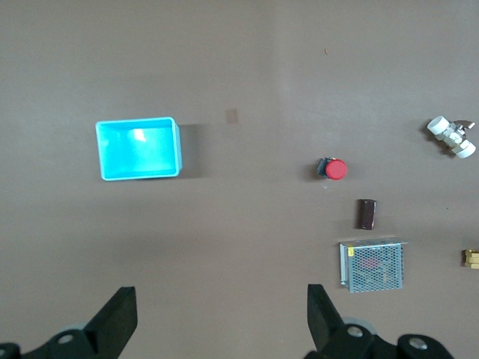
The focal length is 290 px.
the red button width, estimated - 39 mm
